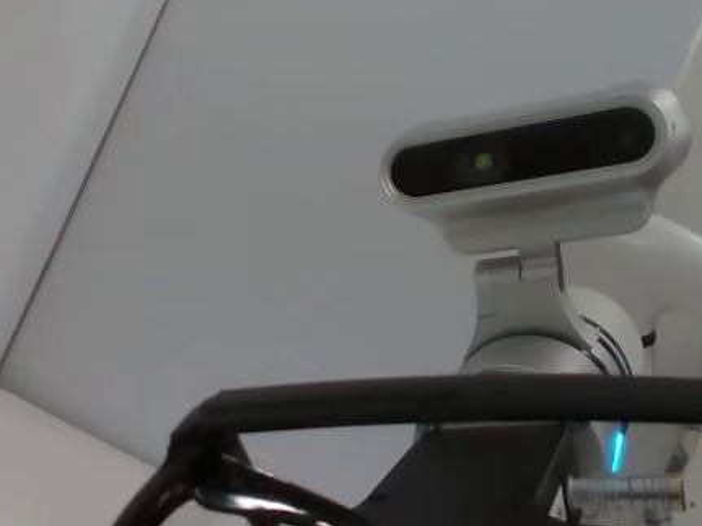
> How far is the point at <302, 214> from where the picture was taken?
The depth is 75.3 centimeters.
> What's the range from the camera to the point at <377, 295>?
About 74.2 centimeters.
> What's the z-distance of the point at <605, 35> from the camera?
It's about 71.9 centimeters away.
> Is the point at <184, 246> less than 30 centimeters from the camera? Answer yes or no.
No
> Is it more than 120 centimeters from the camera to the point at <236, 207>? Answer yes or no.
No
